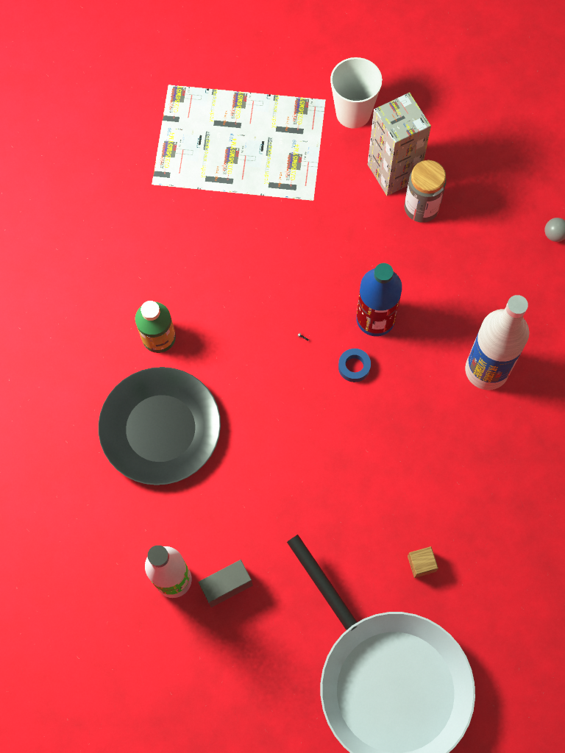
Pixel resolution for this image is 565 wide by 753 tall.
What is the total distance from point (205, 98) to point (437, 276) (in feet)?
1.819

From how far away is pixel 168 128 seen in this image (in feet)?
7.271

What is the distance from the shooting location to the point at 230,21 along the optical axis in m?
2.288

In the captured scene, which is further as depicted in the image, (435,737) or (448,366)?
(448,366)

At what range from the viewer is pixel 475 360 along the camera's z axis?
196.8cm

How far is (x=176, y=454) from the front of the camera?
201.6cm

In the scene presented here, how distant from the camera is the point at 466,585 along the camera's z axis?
76.57 inches

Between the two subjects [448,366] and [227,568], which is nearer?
[227,568]

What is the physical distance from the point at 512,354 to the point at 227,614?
0.619 meters

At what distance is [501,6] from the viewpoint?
90.21 inches

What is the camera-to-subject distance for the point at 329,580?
190.1 cm

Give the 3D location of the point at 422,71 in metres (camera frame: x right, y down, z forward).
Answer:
(0.264, -0.574, 2.248)

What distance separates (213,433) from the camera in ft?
6.595

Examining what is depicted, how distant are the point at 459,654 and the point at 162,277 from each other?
2.704 ft

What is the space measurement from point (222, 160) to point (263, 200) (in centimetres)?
11.1

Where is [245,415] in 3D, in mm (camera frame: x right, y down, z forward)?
(-64, 67, 2040)

